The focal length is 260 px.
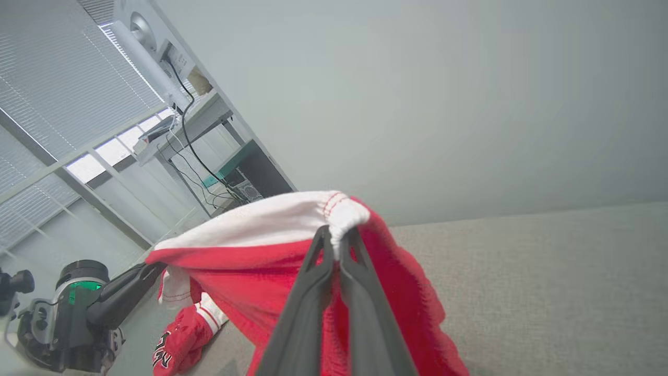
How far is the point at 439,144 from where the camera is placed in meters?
0.566

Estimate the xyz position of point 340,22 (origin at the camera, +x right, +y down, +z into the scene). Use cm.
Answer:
(1.4, -31.7, 49.2)

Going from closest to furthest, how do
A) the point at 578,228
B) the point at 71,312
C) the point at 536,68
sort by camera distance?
the point at 71,312 < the point at 578,228 < the point at 536,68

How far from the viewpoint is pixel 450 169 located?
59.2 centimetres

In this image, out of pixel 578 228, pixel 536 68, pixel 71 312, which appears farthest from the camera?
pixel 536 68

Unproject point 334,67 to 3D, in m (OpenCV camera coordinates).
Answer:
(0.003, -0.258, 0.554)

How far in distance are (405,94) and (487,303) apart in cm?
40.9

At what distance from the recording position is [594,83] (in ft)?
1.255

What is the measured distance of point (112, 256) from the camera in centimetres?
163.8

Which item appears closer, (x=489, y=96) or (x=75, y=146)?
(x=489, y=96)

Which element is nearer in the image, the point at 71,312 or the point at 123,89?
the point at 71,312

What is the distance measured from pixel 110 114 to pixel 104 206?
653 millimetres

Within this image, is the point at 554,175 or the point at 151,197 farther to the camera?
the point at 151,197

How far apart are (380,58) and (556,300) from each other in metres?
0.465

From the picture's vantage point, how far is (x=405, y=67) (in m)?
0.495

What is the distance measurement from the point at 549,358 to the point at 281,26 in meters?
0.655

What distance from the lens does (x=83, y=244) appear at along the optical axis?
155.6 cm

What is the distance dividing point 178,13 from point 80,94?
5.554 ft

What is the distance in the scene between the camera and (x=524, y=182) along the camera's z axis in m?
0.531

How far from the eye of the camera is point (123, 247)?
1681mm

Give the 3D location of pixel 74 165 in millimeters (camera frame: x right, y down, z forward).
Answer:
(-1657, -137, 1586)

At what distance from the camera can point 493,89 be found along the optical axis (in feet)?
1.482

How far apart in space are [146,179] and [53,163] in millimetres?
506
